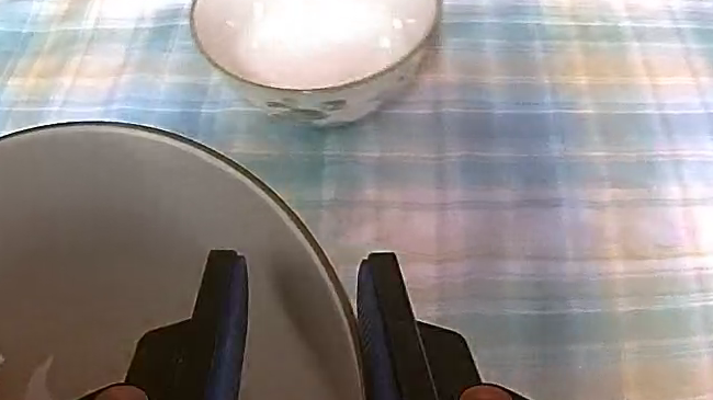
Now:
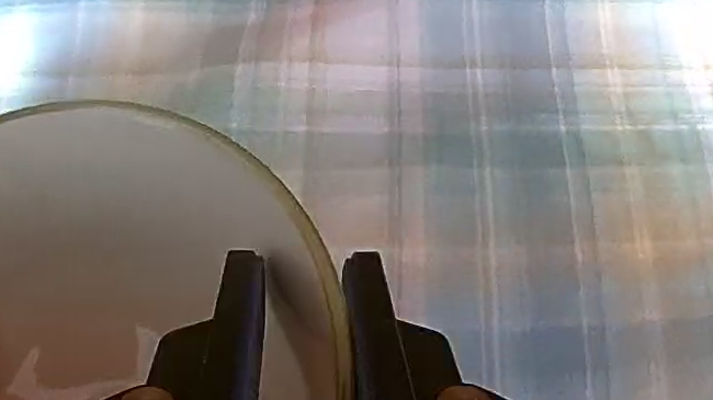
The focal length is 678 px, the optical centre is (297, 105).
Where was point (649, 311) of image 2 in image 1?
[598, 106]
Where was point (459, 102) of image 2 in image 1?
[476, 1]
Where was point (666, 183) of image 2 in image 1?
[607, 43]
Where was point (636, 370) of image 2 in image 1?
[591, 135]
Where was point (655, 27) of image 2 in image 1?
out of view
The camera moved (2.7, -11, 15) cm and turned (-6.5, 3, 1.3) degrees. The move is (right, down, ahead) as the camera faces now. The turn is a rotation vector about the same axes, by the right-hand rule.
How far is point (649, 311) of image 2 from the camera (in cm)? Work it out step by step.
Match in image 1: (598, 106)
Lens distortion: too large to triangulate
Depth by eye ≈ 19.5 cm
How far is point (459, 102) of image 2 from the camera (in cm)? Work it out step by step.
Match in image 1: (476, 1)
Lens distortion: small
Without the rotation = (476, 1) rotated by (6.5, -3, -1.3) degrees = (439, -81)
Disparity in y = -81 - 102 = -183 px
Pixels from centre = -81 - 105 = -186 px
Depth = (focal length · move down - pixels from centre · move ahead) / disparity = (678 · (-11) - (-186) · 15) / (-183) = (-7458 - (-2790)) / (-183) = -4668 / (-183) = 25.5 cm
